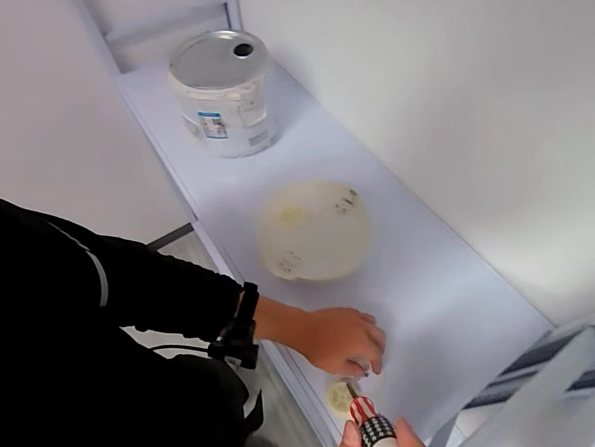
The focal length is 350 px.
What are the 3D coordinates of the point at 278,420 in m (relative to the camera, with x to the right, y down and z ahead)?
(-0.073, 0.775, 1.368)

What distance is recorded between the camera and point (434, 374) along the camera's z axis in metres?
0.577

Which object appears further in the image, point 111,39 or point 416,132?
point 111,39

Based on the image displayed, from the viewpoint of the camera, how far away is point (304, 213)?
682 millimetres

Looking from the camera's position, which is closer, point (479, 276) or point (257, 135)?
point (479, 276)

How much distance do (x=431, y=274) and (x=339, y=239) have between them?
0.578 feet

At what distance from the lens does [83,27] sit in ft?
2.926

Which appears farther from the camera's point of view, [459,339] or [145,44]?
[145,44]

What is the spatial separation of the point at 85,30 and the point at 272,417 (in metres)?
1.422

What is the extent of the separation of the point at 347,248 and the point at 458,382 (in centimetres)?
28.5

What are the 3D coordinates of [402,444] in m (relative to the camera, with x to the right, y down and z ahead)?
(0.076, 0.161, 0.253)

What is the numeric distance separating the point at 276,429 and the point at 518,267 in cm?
113.5

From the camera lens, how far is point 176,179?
0.860 m

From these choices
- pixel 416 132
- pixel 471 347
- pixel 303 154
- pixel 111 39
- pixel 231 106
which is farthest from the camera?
pixel 111 39

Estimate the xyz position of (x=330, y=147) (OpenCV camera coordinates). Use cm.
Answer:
(8.2, -19.1, 87.1)

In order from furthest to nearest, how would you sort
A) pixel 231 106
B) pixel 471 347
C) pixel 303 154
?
pixel 303 154, pixel 231 106, pixel 471 347

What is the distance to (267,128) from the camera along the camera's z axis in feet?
2.487

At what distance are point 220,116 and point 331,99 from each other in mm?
385

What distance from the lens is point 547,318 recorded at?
1.942 feet

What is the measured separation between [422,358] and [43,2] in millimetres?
1137

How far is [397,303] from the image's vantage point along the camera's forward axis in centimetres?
62.5

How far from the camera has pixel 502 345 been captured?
22.05 inches

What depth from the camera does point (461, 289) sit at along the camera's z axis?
0.604 meters
